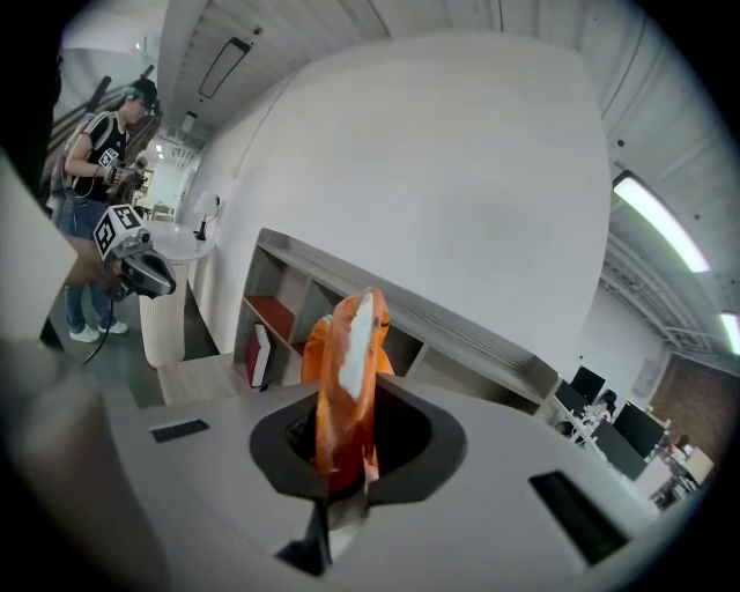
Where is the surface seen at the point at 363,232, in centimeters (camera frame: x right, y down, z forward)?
(-1.0, -17.3, 51.2)

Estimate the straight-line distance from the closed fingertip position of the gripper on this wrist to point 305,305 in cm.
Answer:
37.9

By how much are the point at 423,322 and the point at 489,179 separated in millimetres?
411

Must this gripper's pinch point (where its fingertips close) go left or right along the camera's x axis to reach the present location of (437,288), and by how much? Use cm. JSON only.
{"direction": "right", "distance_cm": 18.3}

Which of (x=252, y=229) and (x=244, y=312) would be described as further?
(x=252, y=229)

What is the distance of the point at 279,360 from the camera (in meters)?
0.690

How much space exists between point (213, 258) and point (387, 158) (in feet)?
4.752

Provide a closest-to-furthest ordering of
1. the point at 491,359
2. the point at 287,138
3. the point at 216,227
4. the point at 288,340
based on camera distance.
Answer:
the point at 491,359 < the point at 288,340 < the point at 287,138 < the point at 216,227

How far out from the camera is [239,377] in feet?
1.991

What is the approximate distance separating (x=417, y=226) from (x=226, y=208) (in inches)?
57.18

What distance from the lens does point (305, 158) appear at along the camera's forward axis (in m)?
0.657

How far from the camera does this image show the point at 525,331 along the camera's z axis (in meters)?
0.320

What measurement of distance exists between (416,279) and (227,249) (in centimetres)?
122.6

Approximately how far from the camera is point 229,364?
2.078 ft

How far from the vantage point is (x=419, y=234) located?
1.440 feet

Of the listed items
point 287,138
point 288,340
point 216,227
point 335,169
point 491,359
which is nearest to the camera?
point 491,359

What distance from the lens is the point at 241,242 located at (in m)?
0.877

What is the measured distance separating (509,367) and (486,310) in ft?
0.483

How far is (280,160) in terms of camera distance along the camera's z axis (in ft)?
2.484

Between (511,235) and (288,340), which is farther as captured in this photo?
(288,340)

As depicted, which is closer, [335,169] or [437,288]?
[437,288]

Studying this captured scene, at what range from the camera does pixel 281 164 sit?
74.6cm

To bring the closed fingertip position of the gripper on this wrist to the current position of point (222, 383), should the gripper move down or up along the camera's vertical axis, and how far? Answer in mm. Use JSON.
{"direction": "down", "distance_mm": 322}

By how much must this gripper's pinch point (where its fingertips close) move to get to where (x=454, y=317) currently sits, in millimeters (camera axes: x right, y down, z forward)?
(219, 13, 284)

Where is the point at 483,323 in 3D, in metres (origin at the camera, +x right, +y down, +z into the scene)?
(0.278, 0.079, 0.366)

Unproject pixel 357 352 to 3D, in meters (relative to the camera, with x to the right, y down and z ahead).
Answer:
(-0.005, 0.033, 0.089)

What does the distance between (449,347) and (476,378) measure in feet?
0.590
